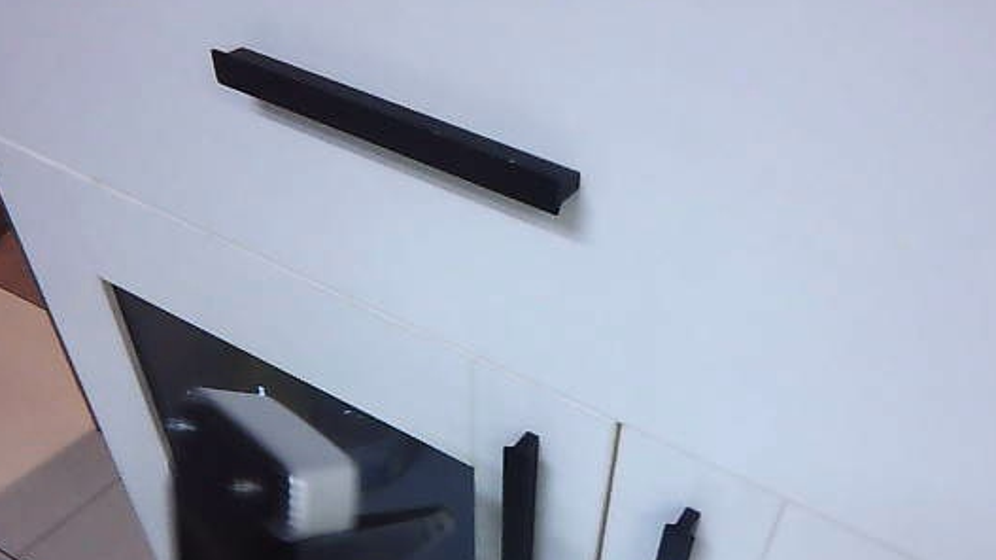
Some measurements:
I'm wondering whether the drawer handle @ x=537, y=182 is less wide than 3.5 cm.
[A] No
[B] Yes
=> [B]
